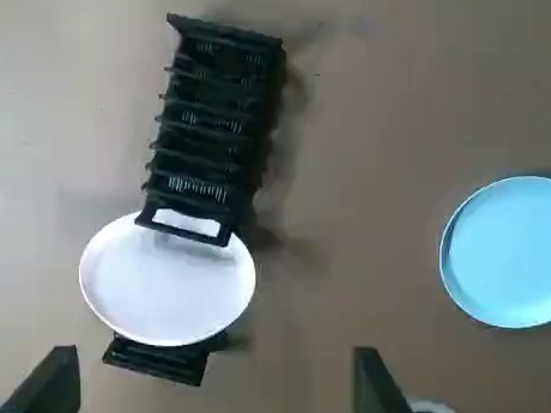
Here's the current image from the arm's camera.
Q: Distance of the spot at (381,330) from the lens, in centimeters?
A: Somewhere near 60.5 centimeters.
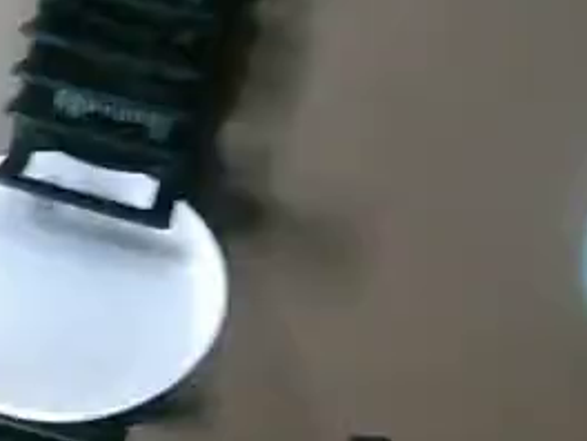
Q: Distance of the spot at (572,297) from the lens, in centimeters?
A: Somewhere near 58.1 centimeters.
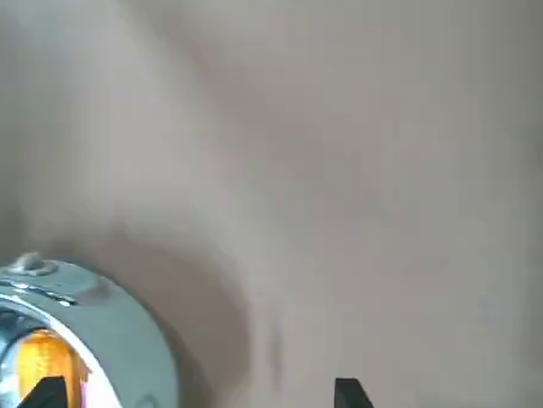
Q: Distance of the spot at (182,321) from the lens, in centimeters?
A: Somewhere near 46.1 centimeters.
